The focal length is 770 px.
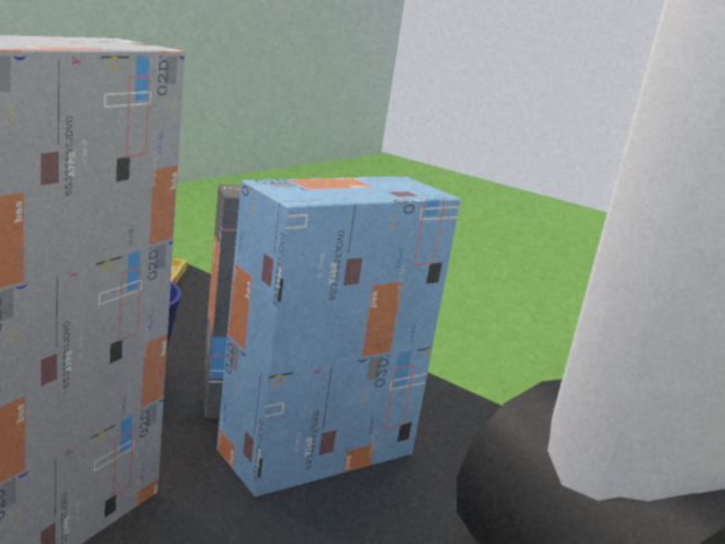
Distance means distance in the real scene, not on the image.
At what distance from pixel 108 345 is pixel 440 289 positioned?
0.247m

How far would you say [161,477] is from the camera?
1.782 ft

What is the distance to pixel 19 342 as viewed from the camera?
37.9cm

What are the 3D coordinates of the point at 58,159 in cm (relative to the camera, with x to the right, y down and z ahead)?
(-14.9, -5.5, 36.9)

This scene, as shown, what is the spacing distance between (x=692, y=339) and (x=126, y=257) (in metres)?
0.297

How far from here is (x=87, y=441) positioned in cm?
44.6

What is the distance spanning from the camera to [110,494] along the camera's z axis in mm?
480

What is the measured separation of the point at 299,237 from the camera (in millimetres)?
481

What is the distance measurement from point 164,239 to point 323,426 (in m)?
0.186

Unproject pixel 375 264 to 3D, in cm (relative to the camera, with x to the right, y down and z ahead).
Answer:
(0.9, -0.5, 52.7)

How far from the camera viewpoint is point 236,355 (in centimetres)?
54.4

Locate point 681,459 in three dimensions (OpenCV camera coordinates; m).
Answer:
(0.116, 0.068, 0.287)

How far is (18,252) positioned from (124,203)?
71 mm

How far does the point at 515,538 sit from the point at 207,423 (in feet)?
1.154

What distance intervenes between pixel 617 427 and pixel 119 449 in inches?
12.31

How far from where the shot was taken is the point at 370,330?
0.547 metres

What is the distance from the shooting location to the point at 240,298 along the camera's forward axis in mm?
531

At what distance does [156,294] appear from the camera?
1.527 ft
